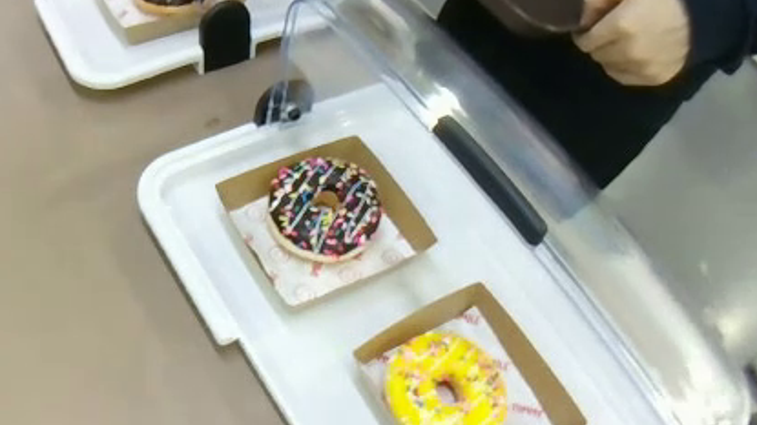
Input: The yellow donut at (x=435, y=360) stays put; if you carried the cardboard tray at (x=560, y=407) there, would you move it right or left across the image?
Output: Left
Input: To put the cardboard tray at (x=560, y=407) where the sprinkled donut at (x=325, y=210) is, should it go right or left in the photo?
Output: Left
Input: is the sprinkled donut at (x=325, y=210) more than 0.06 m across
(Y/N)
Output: Y
